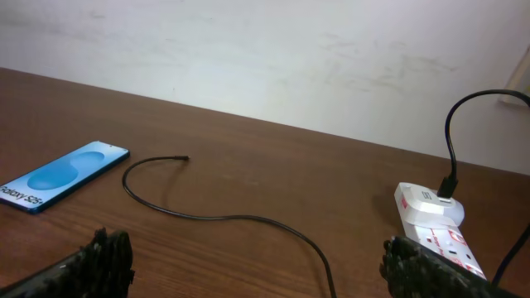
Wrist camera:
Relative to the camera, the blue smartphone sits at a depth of 33.8 centimeters.
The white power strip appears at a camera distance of 33.1 centimeters.
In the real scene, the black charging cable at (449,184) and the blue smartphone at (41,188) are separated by 51.5 centimeters, point to point.
